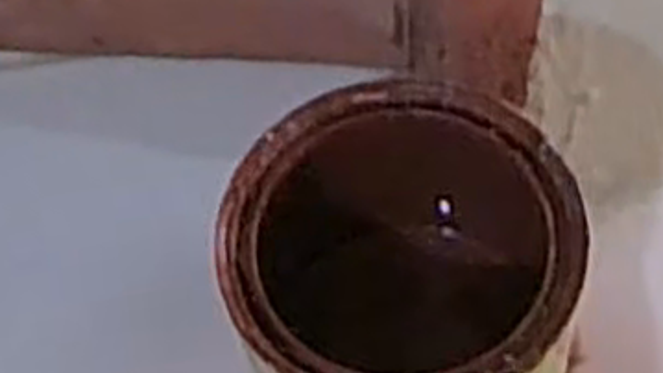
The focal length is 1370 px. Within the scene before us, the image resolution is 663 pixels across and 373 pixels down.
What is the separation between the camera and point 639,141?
0.739 metres

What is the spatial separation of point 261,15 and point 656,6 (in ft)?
0.782

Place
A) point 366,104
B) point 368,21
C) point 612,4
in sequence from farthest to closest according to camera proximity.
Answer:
point 368,21 → point 612,4 → point 366,104

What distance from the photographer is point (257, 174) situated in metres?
0.398

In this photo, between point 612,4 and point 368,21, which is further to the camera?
point 368,21

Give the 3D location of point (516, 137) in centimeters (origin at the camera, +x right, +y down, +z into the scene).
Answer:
(5.4, -1.4, 39.7)

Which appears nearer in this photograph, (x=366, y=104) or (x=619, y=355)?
(x=366, y=104)

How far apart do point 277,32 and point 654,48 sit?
0.735 ft

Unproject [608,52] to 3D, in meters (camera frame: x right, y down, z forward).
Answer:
(0.131, -0.063, 0.643)

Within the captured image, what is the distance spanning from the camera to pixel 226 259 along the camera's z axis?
15.33 inches

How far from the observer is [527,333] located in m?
0.372

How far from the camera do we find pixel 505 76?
0.645 metres

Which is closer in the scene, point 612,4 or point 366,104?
point 366,104

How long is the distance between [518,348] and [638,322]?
410mm

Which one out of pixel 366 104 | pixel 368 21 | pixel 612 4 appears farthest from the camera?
pixel 368 21

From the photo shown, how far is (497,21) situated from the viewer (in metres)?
0.606

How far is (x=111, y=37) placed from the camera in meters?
0.804

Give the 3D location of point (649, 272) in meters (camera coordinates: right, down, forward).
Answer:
(0.180, 0.049, 0.769)

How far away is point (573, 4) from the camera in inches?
23.44

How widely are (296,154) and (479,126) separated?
55 mm

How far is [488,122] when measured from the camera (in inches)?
15.74

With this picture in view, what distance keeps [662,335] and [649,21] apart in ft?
0.702

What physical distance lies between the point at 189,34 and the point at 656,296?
30.5 cm
